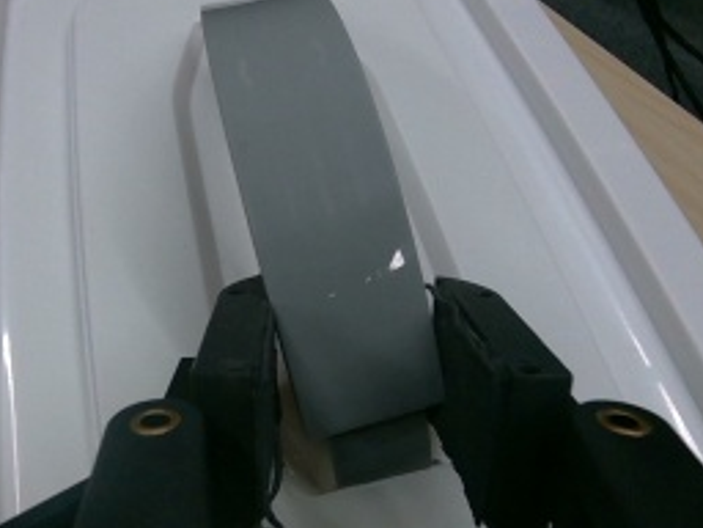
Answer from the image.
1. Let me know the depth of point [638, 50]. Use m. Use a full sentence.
Point [638, 50] has a depth from the camera of 1.500 metres.
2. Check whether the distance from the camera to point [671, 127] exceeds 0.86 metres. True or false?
False.
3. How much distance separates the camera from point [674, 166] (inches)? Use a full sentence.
The camera is separated from point [674, 166] by 14.0 inches.
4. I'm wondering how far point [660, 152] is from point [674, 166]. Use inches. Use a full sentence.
The straight-line distance between point [674, 166] and point [660, 152] is 0.4 inches.
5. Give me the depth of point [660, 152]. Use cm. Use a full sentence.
Measured from the camera, point [660, 152] is 36.0 centimetres away.
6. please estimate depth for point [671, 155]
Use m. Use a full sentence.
The camera sees point [671, 155] at a depth of 0.360 metres.
